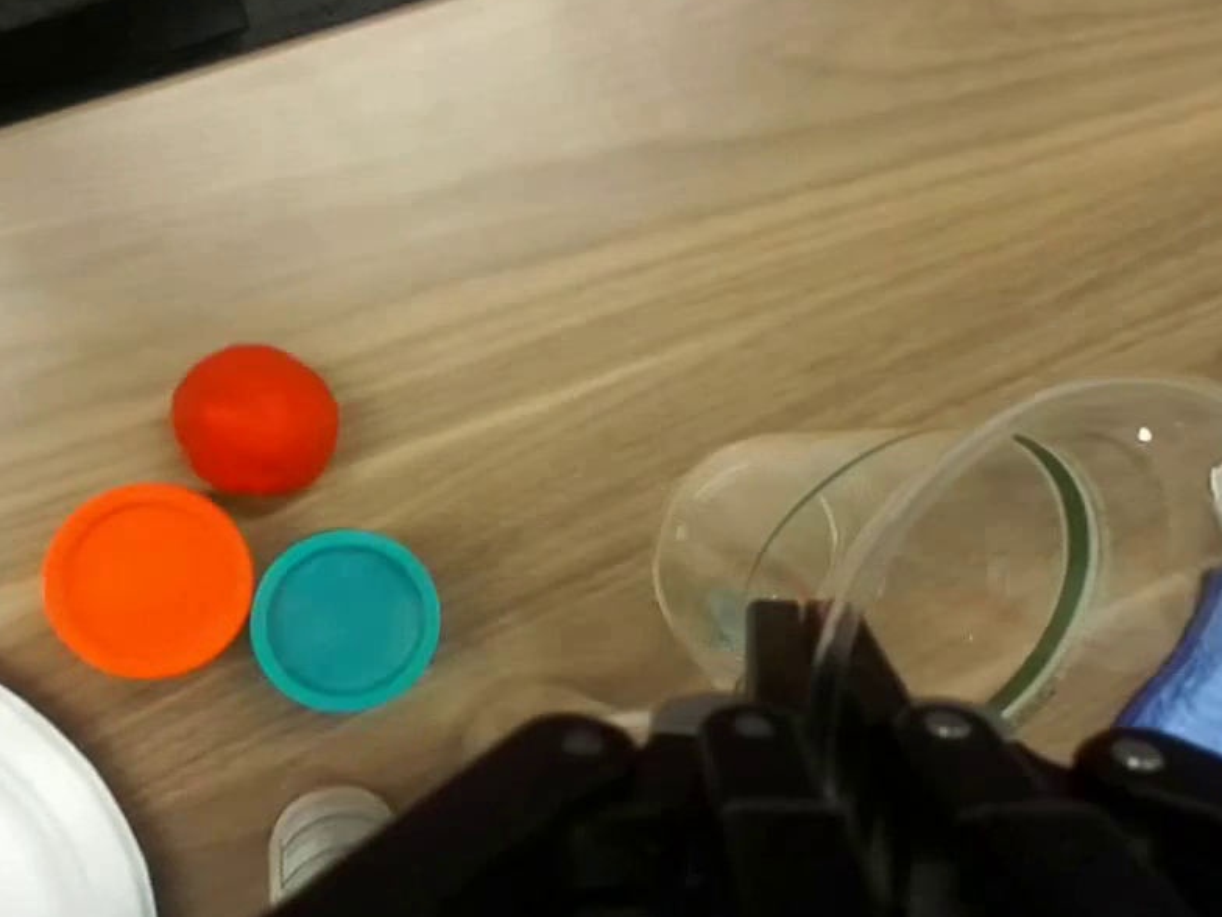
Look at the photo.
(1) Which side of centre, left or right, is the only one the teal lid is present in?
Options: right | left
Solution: left
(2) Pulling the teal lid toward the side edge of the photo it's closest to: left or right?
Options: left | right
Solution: left
